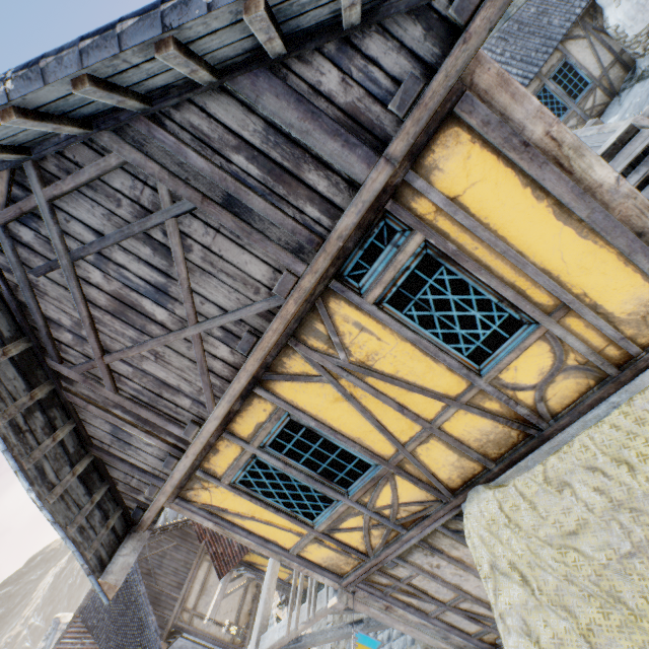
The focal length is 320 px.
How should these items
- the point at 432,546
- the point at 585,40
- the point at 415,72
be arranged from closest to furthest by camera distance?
1. the point at 415,72
2. the point at 432,546
3. the point at 585,40

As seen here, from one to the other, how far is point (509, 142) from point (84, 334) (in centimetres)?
395

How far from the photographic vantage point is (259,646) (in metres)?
6.17

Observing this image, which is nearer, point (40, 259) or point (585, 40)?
point (40, 259)

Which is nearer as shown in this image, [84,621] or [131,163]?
[131,163]

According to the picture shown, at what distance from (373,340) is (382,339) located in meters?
0.09

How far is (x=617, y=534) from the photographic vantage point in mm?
2383

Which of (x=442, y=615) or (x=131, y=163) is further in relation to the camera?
(x=442, y=615)

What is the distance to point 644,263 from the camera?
2604 millimetres

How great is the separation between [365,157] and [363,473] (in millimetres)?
3364

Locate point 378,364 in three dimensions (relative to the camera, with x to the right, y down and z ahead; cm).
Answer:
(54, 40, 324)

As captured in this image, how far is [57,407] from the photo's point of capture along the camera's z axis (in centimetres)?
337

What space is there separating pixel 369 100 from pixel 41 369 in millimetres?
3820

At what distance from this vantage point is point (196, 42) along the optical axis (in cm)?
169

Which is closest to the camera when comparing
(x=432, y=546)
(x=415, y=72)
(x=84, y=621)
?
(x=415, y=72)

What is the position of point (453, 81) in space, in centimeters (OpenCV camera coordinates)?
(80, -150, 201)

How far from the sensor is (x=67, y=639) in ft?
47.0

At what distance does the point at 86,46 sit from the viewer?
1.58m

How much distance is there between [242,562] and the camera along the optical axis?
10.1m

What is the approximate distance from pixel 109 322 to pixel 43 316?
632 mm

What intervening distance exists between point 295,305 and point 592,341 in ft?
8.88

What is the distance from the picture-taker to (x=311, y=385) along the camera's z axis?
342 cm

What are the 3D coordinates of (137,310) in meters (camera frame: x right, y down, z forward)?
(-1.69, -0.12, 2.93)
